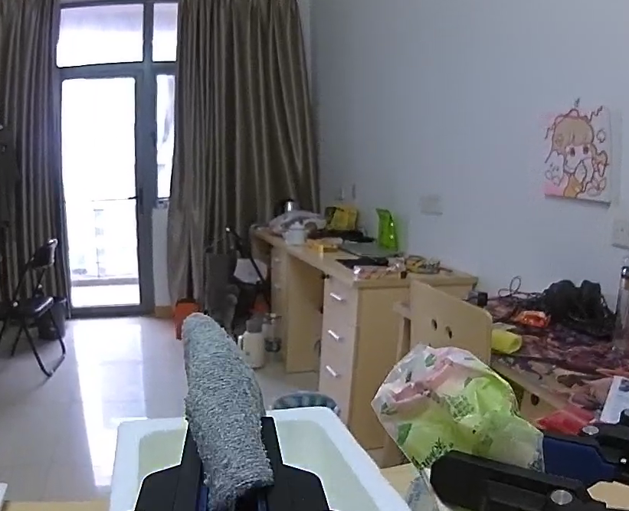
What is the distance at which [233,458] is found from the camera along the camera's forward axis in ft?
0.287

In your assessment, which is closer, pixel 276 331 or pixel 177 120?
pixel 276 331

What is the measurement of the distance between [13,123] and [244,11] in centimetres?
198.7

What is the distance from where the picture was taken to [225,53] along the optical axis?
3.379 metres

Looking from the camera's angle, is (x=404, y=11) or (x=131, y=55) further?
(x=131, y=55)

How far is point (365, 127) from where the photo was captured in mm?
2879

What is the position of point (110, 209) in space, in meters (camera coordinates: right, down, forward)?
(-1.574, -0.387, 3.443)

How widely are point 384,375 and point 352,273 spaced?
0.415 meters

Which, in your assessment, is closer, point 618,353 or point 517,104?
point 618,353

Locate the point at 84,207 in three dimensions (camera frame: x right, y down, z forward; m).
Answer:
(-1.768, -0.412, 3.364)

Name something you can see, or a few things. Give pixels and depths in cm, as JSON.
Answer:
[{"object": "grey knitted cloth", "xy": [226, 428], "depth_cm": 9.4}]

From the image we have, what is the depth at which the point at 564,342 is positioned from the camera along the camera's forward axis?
1.067 meters

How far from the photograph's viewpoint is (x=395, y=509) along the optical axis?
24.5cm

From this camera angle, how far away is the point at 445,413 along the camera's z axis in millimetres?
148

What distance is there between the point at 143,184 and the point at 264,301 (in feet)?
4.570

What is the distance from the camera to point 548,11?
4.448 ft

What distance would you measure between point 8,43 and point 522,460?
3954 millimetres

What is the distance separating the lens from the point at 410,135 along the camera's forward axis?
236.8 cm
